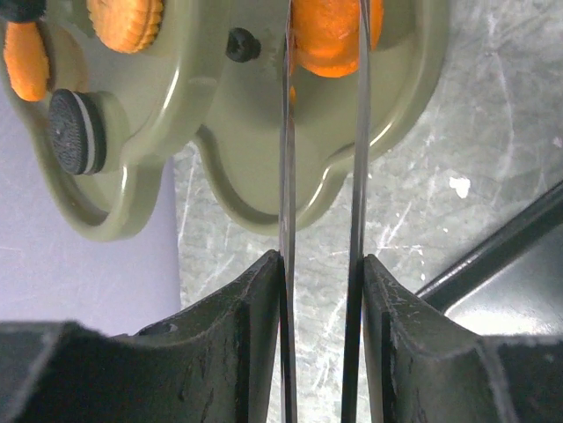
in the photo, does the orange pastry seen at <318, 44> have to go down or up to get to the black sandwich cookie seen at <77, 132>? Down.
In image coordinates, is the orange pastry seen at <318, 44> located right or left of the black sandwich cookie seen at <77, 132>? Right.
